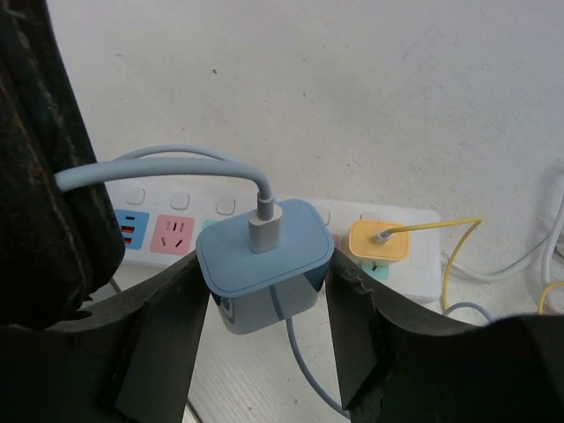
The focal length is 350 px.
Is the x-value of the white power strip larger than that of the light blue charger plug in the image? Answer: No
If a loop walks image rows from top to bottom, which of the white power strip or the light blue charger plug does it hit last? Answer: The light blue charger plug
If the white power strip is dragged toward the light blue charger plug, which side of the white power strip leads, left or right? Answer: Right
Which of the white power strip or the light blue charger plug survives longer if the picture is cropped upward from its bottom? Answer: The white power strip
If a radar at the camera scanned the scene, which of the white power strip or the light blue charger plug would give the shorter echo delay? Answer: The light blue charger plug
